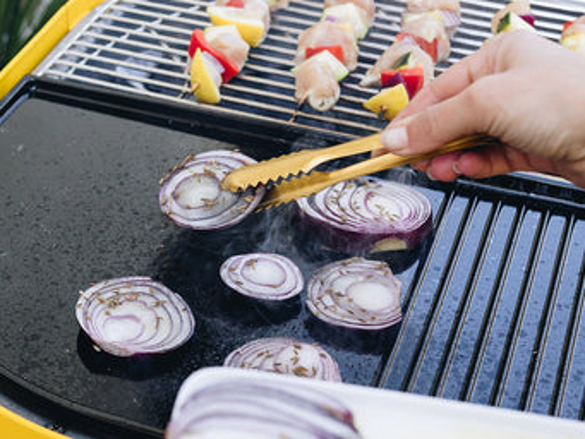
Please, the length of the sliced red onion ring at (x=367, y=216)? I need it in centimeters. 7.9 cm
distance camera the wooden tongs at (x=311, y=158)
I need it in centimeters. 76.1 cm
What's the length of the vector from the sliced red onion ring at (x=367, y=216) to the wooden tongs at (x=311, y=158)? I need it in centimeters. 5.5 cm
